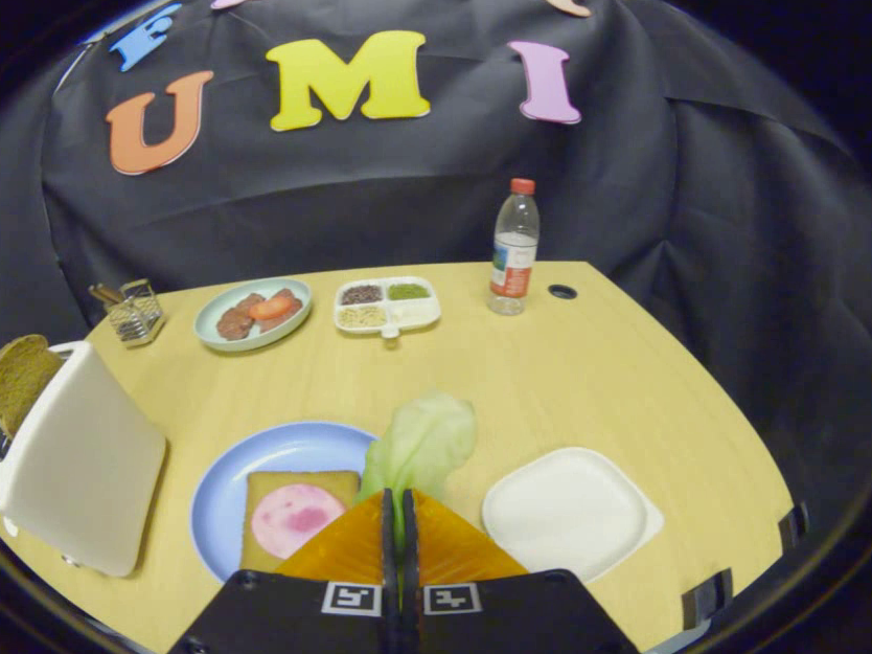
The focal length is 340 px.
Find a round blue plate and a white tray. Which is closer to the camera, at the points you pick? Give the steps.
Round blue plate: at (306, 446), depth ≈ 29.9 cm
White tray: at (414, 312), depth ≈ 50.7 cm
Comparison: 29.9 < 50.7
Answer: round blue plate
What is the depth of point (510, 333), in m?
0.48
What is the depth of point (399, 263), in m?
0.81
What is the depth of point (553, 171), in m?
0.69
